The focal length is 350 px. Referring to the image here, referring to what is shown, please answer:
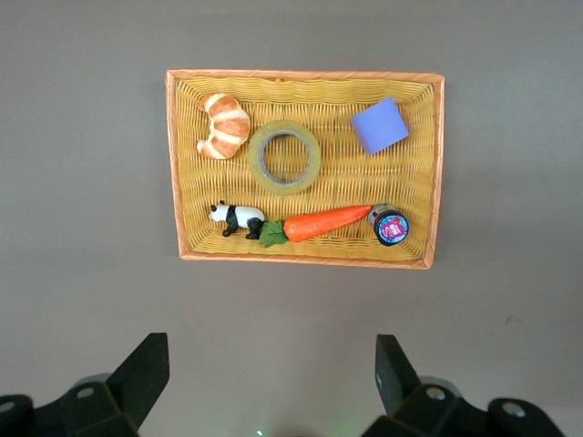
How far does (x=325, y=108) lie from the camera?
1.830 ft

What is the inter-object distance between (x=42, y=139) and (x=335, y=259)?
530 mm

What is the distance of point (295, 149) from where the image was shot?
0.573 m

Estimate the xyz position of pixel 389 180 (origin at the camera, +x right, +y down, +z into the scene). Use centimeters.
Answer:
(15.3, -6.7, 56.7)

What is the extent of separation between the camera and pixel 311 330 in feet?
2.086

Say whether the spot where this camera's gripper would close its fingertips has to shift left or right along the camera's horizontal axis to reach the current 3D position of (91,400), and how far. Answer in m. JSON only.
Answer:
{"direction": "left", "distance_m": 0.048}

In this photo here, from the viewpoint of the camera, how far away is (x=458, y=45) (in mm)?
529

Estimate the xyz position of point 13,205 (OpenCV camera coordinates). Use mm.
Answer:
(-496, -30, 617)

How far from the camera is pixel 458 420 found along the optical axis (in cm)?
9.8

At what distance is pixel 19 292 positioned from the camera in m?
0.651

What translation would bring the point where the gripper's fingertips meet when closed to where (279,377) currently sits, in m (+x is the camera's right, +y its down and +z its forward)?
(-0.018, 0.228, 0.494)

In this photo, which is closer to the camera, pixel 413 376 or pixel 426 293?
pixel 413 376

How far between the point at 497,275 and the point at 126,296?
0.657 metres

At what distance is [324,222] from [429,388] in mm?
456

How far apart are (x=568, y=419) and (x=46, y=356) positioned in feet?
3.238

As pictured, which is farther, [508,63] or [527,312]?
[527,312]

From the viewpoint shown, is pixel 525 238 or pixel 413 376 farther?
pixel 525 238

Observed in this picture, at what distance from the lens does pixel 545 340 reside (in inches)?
24.30

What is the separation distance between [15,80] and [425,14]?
66.0 centimetres

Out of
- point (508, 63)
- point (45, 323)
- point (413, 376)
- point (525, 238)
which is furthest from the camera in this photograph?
point (45, 323)

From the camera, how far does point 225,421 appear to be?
685mm

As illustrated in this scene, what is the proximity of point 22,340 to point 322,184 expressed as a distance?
0.644 metres

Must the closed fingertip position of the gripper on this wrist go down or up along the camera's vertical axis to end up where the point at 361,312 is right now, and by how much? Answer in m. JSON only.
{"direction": "down", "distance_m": 0.098}

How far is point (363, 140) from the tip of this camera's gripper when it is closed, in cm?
40.4

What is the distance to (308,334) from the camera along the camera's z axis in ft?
2.092

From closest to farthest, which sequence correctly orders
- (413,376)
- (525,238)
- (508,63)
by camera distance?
1. (413,376)
2. (508,63)
3. (525,238)

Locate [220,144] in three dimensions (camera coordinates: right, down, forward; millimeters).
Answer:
(-112, -119, 536)
